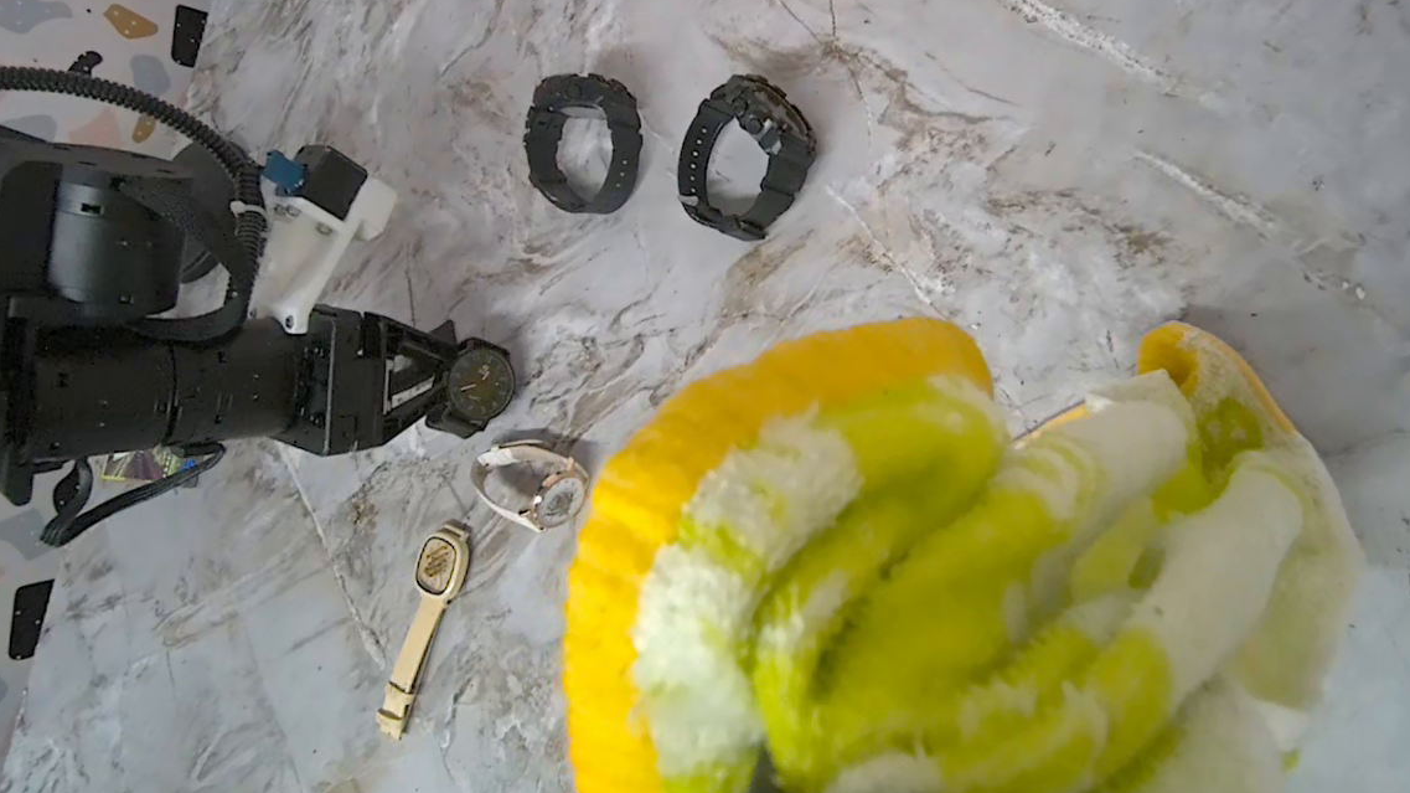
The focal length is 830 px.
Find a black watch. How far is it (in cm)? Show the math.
Pixel: (744, 102)
Endpoints: (711, 226), (779, 89)
Apparent size = √((779 - 711)² + (226 - 89)²) = 153 px
Real size ≈ 8.3 cm
Distance from the camera = focal length × real size / apparent size = 830 × 8.3 / 153 = 45.0 cm
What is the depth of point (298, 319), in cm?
42.8
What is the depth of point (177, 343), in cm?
37.6
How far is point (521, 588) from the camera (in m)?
0.469
